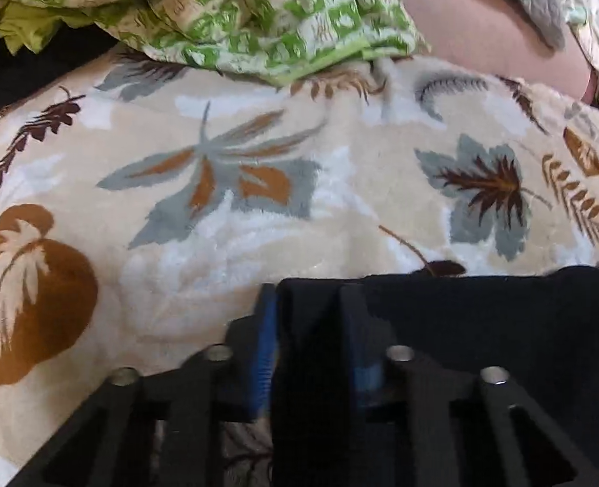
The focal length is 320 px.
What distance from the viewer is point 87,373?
0.121 m

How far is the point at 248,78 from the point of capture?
10.72 inches

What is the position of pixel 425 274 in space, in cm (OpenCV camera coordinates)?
(7.8, 2.1, 18.6)

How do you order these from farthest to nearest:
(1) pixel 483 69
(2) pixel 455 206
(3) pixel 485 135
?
(1) pixel 483 69 > (3) pixel 485 135 > (2) pixel 455 206

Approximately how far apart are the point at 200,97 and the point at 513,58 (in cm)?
57.2

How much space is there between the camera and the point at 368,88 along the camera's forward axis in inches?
11.17

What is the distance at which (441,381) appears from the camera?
0.069m

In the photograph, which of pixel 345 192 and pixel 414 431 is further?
pixel 345 192

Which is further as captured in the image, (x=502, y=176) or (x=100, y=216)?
(x=502, y=176)

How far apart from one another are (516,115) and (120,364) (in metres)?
0.509

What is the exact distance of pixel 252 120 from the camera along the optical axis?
23.7cm

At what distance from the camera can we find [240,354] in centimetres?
8.4

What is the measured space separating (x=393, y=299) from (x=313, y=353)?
5.6cm

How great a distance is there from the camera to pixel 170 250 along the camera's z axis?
166mm

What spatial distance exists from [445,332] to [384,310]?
3.6cm

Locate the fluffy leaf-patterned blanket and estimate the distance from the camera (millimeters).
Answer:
[222, 193], 183 millimeters

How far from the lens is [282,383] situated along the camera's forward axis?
0.394ft

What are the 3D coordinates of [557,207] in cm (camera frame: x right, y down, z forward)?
(26.9, -3.0, 24.7)
